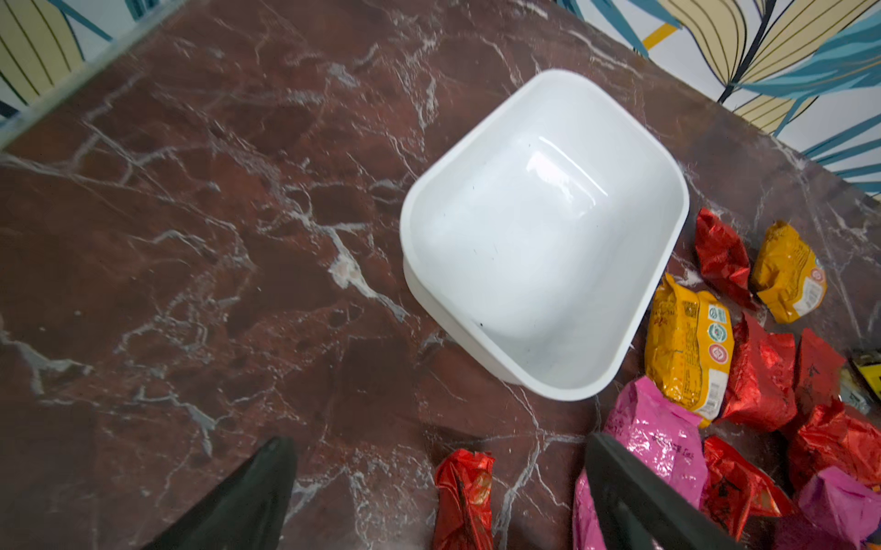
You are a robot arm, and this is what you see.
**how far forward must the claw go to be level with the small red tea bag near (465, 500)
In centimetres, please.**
4.0

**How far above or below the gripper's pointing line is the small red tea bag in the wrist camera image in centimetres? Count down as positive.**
10.0

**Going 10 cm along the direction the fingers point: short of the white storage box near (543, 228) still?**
yes

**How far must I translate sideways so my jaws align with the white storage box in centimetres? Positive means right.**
9.6

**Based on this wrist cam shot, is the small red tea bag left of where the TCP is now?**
no

